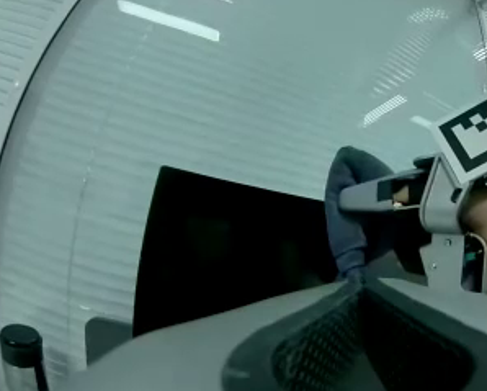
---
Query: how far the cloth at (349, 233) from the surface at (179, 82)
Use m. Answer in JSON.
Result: {"answer_m": 0.391}
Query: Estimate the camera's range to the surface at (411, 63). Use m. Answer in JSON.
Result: {"answer_m": 0.519}
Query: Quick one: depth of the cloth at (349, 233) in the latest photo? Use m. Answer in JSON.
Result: {"answer_m": 0.234}
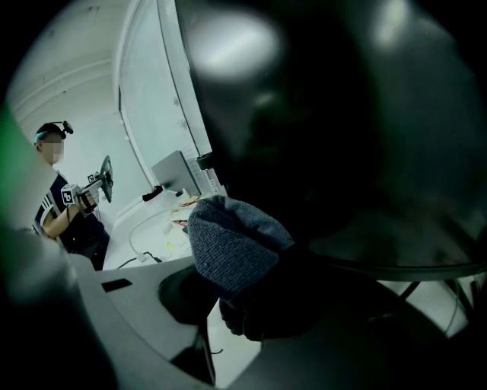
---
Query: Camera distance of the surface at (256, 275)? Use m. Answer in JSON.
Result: {"answer_m": 0.056}
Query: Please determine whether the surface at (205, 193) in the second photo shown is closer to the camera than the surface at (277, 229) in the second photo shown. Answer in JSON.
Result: {"answer": false}
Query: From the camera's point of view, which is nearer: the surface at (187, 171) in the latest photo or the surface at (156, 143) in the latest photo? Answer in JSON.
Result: {"answer": "surface at (187, 171) in the latest photo"}
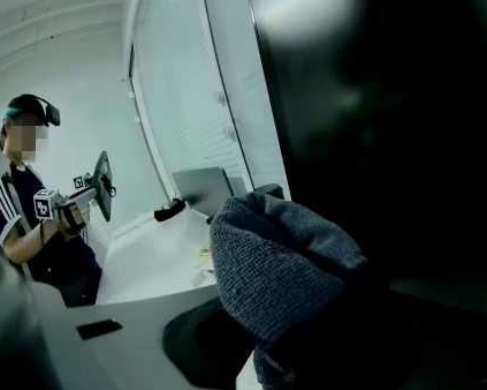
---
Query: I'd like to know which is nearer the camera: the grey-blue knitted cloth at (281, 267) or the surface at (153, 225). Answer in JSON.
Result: {"answer": "grey-blue knitted cloth at (281, 267)"}
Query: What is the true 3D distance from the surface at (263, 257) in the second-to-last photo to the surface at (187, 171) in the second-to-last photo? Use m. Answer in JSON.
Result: {"answer_m": 0.515}
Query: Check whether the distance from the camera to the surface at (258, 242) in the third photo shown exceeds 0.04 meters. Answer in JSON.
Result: {"answer": true}
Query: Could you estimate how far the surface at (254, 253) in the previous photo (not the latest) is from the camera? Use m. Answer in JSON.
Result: {"answer_m": 0.062}
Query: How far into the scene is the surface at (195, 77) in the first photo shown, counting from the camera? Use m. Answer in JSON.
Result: {"answer_m": 0.451}
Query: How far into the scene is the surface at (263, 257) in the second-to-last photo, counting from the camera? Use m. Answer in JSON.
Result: {"answer_m": 0.063}
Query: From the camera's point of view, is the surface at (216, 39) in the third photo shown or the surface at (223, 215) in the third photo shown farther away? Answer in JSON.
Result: {"answer": "surface at (216, 39) in the third photo shown"}
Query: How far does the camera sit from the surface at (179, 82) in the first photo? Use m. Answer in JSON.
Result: {"answer_m": 0.447}
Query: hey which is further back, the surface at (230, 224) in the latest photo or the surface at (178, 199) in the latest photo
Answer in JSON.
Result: {"answer": "surface at (178, 199) in the latest photo"}
